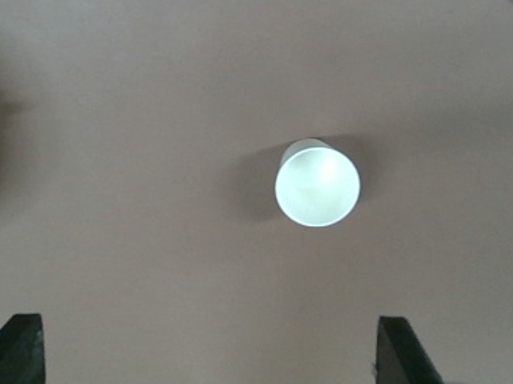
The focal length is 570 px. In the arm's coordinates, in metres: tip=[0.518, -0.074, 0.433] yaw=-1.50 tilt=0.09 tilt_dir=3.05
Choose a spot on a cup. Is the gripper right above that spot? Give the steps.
Cup: pixel (317, 186)
Going straight down, the gripper lands at: (241, 119)
Gap right in the image: about 0.070 m
Gap up in the image: about -0.052 m
Image right, in the arm's axes = (cos(yaw), sin(yaw)) = (cos(-1.50), sin(-1.50)) = (0.071, -0.997)
Image up, in the arm's axes = (-sin(yaw), cos(yaw)) = (0.997, 0.071)
Move = gap right * image right + gap up * image up = 0.070 * (0.071, -0.997) + (-0.052) * (0.997, 0.071) = (-0.047, -0.073) m
Goal = tip + move = (0.518, -0.074) + (-0.047, -0.073) = (0.471, -0.147) m
Length of the move = sqrt((-0.047)^2 + (-0.073)^2) = 0.087 m
Lined up (within 0.02 m)? 0.087 >= 0.02, so no
